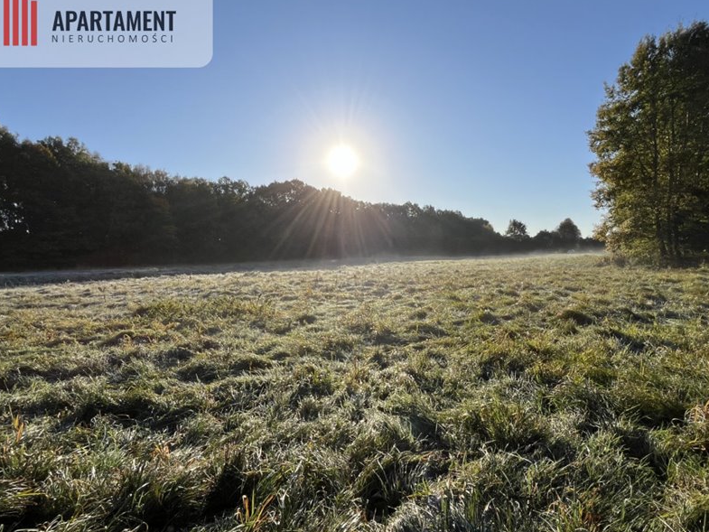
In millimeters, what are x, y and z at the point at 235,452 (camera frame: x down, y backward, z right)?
(1277, -2122, -790)

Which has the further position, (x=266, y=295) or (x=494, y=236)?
(x=494, y=236)

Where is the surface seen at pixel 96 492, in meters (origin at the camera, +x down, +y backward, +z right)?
(1.28, -1.79, -1.42)

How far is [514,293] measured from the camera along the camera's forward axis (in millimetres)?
8209

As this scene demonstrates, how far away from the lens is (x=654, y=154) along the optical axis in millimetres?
15530

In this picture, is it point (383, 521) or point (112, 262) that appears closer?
point (383, 521)

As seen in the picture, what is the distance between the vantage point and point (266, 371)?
3796mm

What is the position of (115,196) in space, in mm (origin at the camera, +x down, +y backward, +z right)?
(-6446, -34195, -23180)

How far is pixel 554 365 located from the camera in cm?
331

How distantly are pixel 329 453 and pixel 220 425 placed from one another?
1033 millimetres

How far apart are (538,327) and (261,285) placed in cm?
907

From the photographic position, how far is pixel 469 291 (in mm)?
8780

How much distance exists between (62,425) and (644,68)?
78.8ft

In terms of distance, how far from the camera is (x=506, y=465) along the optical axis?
1861 millimetres

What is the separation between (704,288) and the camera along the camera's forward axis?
699 centimetres

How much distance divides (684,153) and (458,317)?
59.4 feet

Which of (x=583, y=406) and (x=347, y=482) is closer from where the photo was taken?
(x=347, y=482)

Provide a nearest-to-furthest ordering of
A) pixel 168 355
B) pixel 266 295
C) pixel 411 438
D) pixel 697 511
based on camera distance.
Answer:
pixel 697 511, pixel 411 438, pixel 168 355, pixel 266 295

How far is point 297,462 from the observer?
2068 millimetres

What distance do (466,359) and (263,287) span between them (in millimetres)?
8522

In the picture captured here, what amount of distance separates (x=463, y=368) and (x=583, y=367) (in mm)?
1275

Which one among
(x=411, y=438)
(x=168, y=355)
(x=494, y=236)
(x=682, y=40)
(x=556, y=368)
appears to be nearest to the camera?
(x=411, y=438)

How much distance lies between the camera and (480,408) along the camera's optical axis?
2.50 metres
